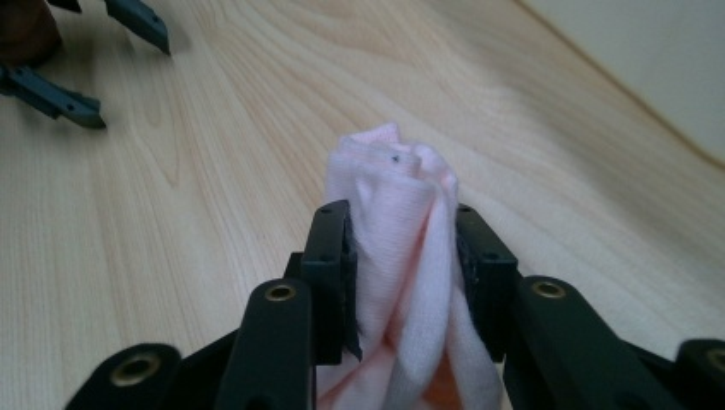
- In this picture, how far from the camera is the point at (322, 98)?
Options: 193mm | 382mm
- 193mm
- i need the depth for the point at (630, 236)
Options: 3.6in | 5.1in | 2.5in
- 5.1in
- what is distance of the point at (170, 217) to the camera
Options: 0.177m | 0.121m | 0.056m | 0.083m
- 0.177m
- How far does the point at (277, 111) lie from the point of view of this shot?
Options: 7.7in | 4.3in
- 7.7in
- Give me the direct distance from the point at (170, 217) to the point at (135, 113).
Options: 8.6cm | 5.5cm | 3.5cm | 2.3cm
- 8.6cm
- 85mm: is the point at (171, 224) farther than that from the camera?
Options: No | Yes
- Yes
